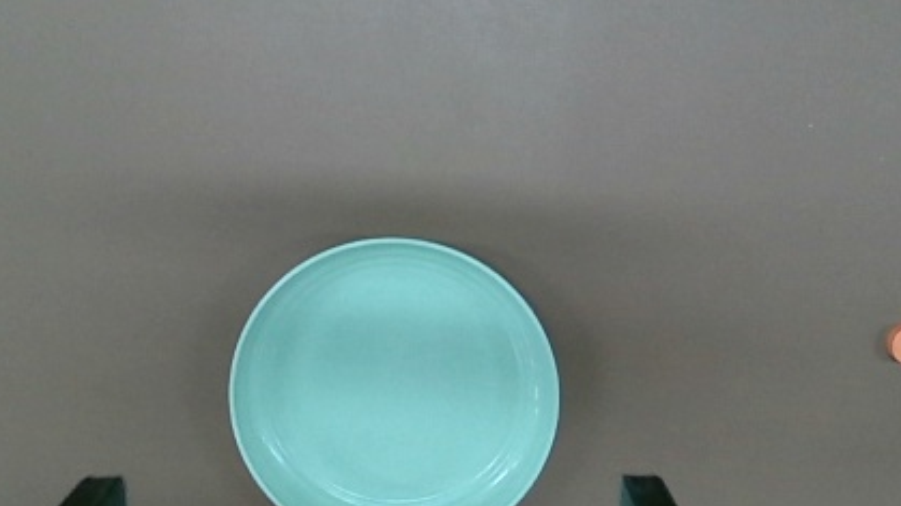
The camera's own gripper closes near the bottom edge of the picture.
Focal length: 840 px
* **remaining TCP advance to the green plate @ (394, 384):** 347 mm
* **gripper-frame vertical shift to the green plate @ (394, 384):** 96 mm down
